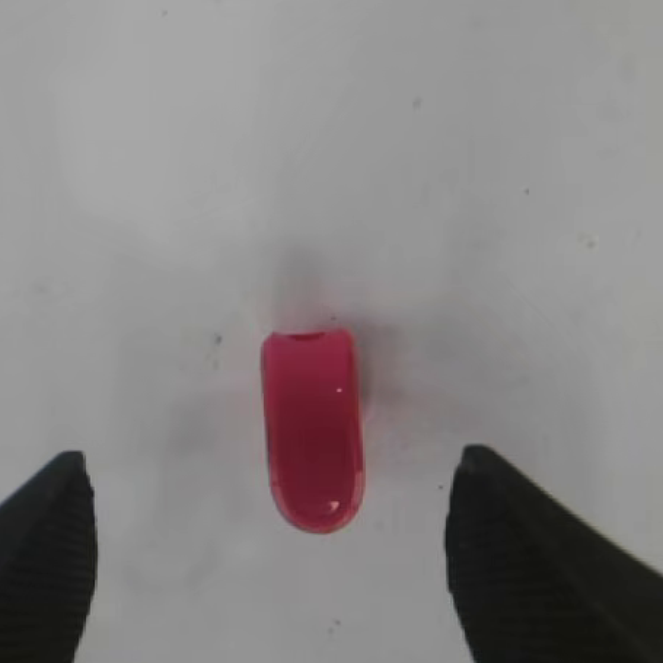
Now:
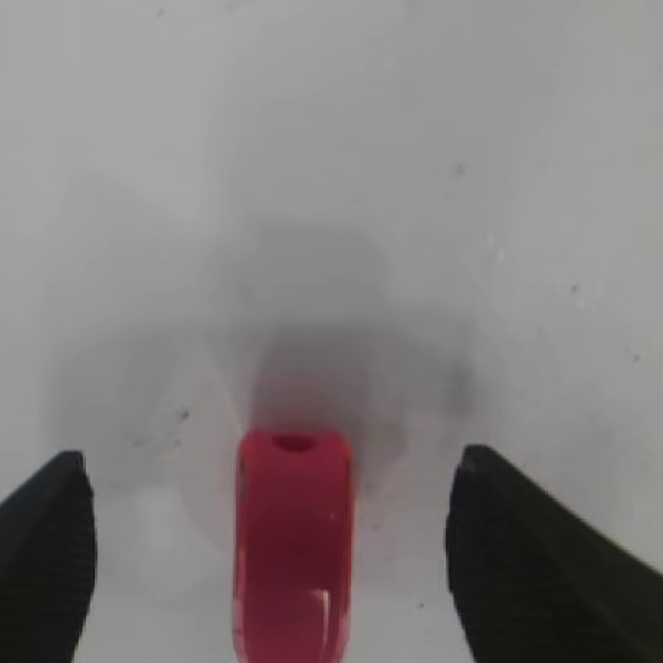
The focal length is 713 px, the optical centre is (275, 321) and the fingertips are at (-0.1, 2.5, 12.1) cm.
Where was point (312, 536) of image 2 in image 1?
[325, 408]
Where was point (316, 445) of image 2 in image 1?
[325, 335]
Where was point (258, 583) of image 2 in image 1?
[286, 443]
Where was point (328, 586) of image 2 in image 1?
[342, 440]
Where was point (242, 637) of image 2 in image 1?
[278, 484]
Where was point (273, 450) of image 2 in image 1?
[289, 343]
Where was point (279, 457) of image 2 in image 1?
[294, 346]
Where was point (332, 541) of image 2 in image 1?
[342, 405]
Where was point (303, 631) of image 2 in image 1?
[326, 478]
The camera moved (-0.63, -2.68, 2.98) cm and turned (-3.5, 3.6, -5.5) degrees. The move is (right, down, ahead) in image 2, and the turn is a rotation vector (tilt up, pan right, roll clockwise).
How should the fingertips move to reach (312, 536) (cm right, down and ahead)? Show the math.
Same point in image 1: (325, 408)
Lens distortion: small
Without the rotation = (325, 408) rotated by (3.5, -3.6, 5.5) degrees = (274, 366)
Parallax in y = 366 - 536 = -170 px
Pixels from centre = 366 - 321 = 45 px
Depth = (focal length · move down - pixels from centre · move ahead) / parallax = (713 · (-2.68) - 45 · 2.98) / (-170) = (-1910.84 - 134.1) / (-170) = -2044.94 / (-170) = 12.0 cm
Right of the camera = (x - centre x) · depth / focal length = (312 - 275) · 12.0 / 713 = 0.6 cm
Down from the camera = (y - centre y) · depth / focal length = (536 - 321) · 12.0 / 713 = 3.6 cm
From the fingertips = (right, down, depth) - fingertips = (0.6, 3.6, 12.0) - (-0.1, 2.5, 12.1) = (0.7, 1.1, -0.1) cm
If I closed now, would that point be between the fingertips? yes
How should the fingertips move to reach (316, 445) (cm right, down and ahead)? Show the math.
Same point in image 1: (325, 335)
Lens distortion: small
Without the rotation = (325, 335) rotated by (3.5, -3.6, 5.5) degrees = (281, 294)
Parallax in y = 294 - 445 = -151 px
Pixels from centre = 294 - 321 = -27 px
Depth = (focal length · move down - pixels from centre · move ahead) / parallax = (713 · (-2.68) - (-27) · 2.98) / (-151) = (-1910.84 - (-80.46)) / (-151) = -1830.38 / (-151) = 12.1 cm
Right of the camera = (x - centre x) · depth / focal length = (316 - 275) · 12.1 / 713 = 0.7 cm
Down from the camera = (y - centre y) · depth / focal length = (445 - 321) · 12.1 / 713 = 2.1 cm
From the fingertips = (right, down, depth) - fingertips = (0.7, 2.1, 12.1) - (-0.1, 2.5, 12.1) = (0.8, -0.4, 0.0) cm
If I closed now, would that point be between the fingertips? yes
